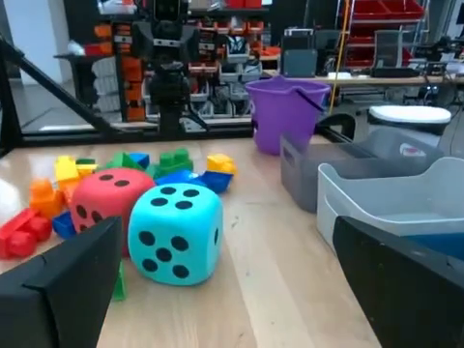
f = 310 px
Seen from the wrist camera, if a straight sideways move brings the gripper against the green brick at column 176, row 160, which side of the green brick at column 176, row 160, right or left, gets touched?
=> right
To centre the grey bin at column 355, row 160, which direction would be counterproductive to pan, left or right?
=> left
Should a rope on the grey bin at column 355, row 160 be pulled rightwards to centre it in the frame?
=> no
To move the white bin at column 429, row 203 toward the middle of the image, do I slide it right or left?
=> left
